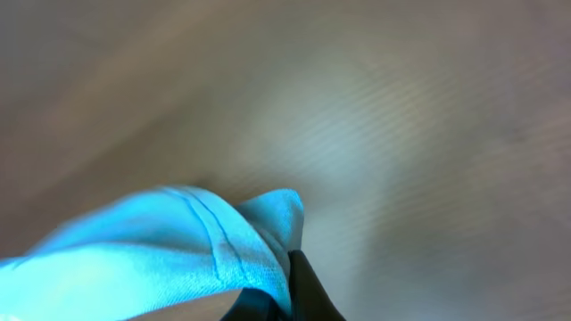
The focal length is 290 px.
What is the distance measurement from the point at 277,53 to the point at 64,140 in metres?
0.362

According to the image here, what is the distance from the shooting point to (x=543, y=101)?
290mm

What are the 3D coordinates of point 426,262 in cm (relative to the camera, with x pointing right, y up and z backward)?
(15.5, -11.1, -30.9)

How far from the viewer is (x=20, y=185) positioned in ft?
1.540

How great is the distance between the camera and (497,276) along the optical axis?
0.955ft

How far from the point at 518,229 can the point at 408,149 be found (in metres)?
0.132

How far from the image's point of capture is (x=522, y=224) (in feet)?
0.945

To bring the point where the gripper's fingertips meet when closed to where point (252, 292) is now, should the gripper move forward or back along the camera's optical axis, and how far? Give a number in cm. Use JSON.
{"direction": "back", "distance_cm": 3.0}

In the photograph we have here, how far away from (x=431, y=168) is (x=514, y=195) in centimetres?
8.2

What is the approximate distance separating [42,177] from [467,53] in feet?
2.033

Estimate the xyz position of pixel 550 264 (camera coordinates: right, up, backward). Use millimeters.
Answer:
(262, -103, -280)

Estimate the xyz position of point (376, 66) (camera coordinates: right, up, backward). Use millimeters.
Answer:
(109, 108, -334)

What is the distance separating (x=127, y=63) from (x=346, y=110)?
1.082ft

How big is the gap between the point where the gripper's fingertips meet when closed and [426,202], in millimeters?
268

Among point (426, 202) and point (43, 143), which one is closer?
point (426, 202)

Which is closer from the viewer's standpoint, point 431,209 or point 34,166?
point 431,209

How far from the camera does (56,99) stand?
1.509ft

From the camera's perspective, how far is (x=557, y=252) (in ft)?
0.917

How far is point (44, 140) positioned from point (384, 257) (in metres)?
0.537

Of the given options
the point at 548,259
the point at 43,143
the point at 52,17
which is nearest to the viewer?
the point at 548,259

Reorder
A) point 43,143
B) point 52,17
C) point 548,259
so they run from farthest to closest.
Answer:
point 43,143 > point 52,17 > point 548,259

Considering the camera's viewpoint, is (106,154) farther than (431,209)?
Yes

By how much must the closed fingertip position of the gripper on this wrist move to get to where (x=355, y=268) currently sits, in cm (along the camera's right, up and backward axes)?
(8.3, -9.0, -23.3)

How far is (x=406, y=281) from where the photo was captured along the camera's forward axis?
31.3 cm

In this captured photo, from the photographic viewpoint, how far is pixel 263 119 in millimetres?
367

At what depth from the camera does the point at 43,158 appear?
460mm

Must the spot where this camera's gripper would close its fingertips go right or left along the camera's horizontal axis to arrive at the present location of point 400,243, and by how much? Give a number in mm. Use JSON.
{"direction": "right", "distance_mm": 129}
